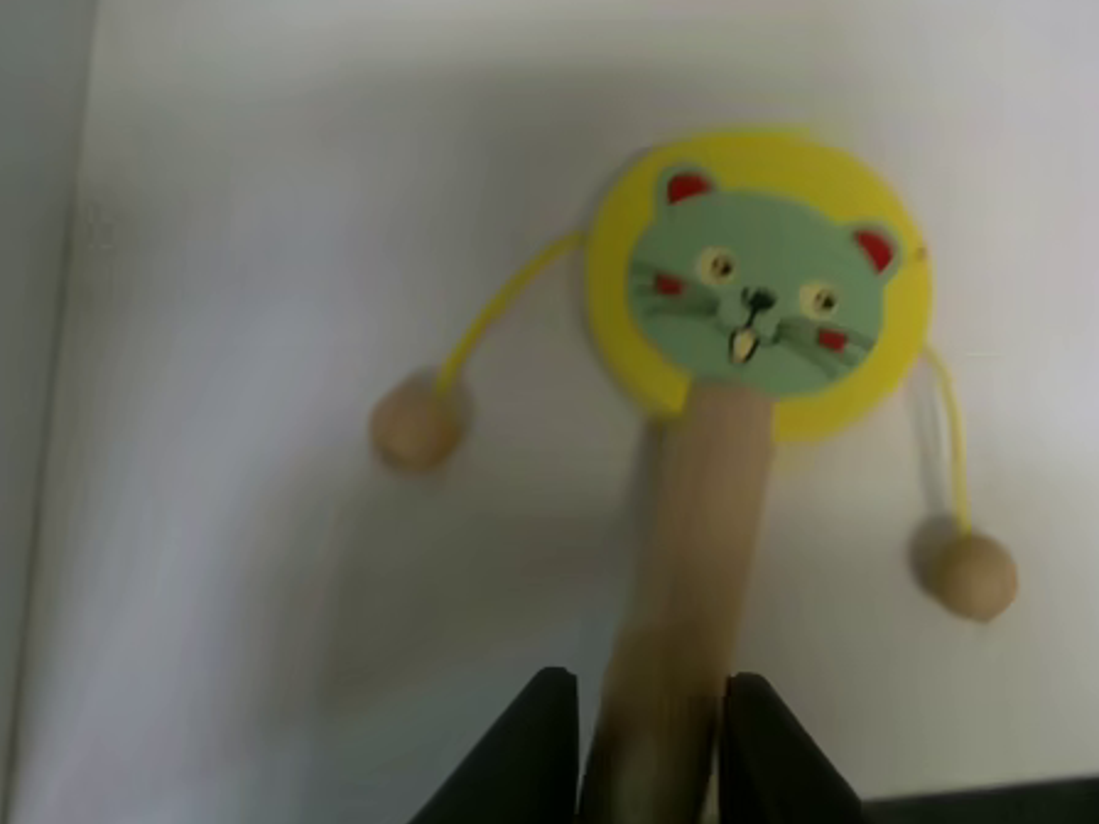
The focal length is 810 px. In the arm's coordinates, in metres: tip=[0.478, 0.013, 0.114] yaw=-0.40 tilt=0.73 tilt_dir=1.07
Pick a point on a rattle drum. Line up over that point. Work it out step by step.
Rattle drum: at (756, 300)
Spot straight below the gripper: (650, 685)
Error right in the image ~ 0.014 m
Error up in the image ~ 0.052 m
Image right, in the arm's axes = (cos(yaw), sin(yaw)) = (cos(-0.40), sin(-0.40)) = (0.921, -0.389)
Image up, in the arm's axes = (-sin(yaw), cos(yaw)) = (0.389, 0.921)
Move = error right * image right + error up * image up = 0.014 * (0.921, -0.389) + 0.052 * (0.389, 0.921) = (0.033, 0.042) m
New position = tip + move = (0.478, 0.013) + (0.033, 0.042) = (0.511, 0.055) m
Distance to move = sqrt(0.033**2 + 0.042**2) = 0.053 m
Lined up to begin with (within 0.02 m)? 0.053 >= 0.02, so no
